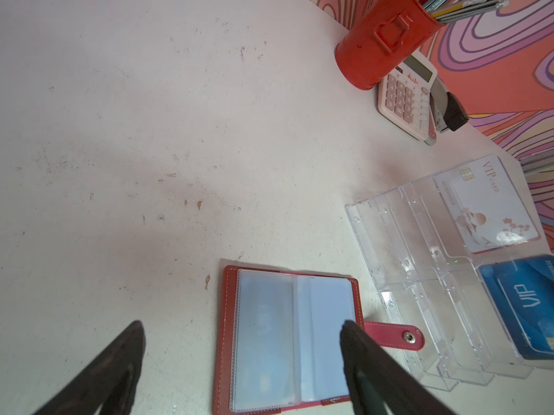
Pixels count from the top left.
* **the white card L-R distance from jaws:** right 26.3 centimeters
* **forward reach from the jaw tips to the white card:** 15.9 centimeters
